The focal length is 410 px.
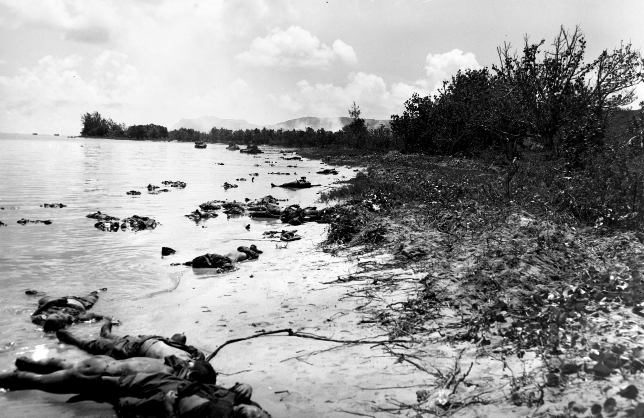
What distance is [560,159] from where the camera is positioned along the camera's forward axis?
12258mm

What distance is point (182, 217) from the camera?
41.5 ft

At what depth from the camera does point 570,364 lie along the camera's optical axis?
2.76 meters

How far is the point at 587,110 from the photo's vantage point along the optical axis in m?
14.3

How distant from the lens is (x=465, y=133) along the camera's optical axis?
27453mm

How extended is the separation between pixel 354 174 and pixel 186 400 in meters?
23.4

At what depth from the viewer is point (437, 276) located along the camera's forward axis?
5.03 meters

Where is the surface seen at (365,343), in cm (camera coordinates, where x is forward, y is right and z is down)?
(389, 41, 127)

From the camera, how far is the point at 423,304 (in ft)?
14.4

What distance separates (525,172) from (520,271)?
7.70 m

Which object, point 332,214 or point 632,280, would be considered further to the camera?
point 332,214

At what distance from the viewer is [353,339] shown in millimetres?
4016

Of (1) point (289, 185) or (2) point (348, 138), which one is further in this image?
(2) point (348, 138)

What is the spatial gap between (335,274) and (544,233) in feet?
9.49

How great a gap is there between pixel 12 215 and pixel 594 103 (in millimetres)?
19280

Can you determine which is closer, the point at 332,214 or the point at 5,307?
the point at 5,307

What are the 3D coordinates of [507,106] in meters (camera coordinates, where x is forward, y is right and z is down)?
(17.92, 8.06, -4.48)

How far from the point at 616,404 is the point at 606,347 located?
63 cm

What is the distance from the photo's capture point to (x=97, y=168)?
29.9 metres

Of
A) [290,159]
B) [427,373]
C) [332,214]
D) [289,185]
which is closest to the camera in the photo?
[427,373]

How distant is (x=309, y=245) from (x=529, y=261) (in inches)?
179

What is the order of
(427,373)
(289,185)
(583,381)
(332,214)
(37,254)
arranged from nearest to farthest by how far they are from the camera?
(583,381) < (427,373) < (37,254) < (332,214) < (289,185)

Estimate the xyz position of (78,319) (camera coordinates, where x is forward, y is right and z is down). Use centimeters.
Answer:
(501, -296, 134)
